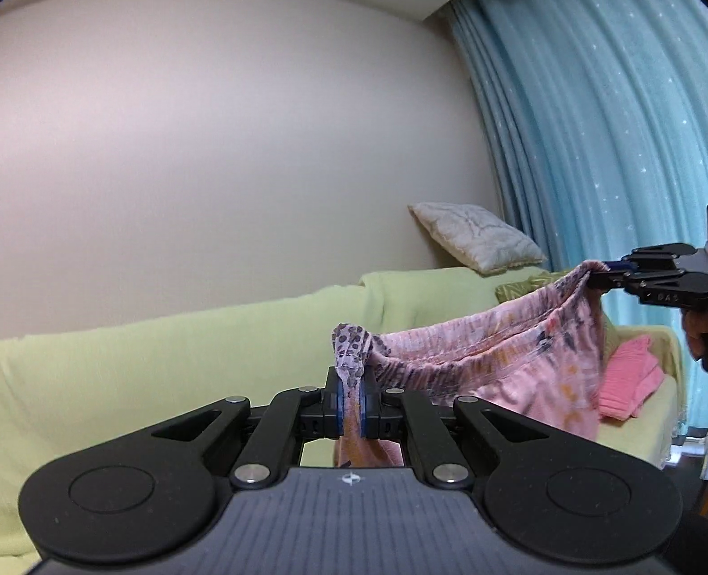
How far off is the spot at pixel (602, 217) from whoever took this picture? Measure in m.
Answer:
I'd estimate 1.211 m.
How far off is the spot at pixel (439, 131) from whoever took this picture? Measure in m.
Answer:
I'd estimate 1.472 m.
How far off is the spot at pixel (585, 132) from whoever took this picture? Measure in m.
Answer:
I'd estimate 1.141 m.
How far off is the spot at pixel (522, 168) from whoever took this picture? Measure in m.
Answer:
I'd estimate 1.437 m.
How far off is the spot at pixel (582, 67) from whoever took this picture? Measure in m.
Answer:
I'd estimate 1.029 m.
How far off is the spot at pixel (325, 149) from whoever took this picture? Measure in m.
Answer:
I'd estimate 1.187 m.
